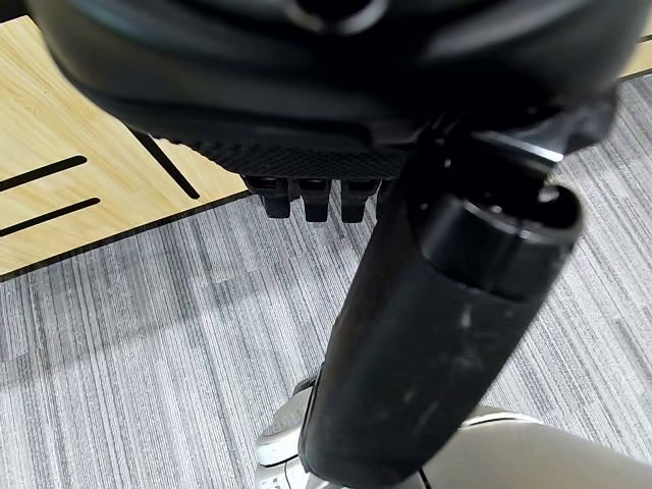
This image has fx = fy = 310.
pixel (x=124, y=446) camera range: 55.4 centimetres
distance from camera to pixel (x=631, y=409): 58.0 centimetres
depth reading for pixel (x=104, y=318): 61.0 centimetres
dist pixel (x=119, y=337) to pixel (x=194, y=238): 23.4 centimetres
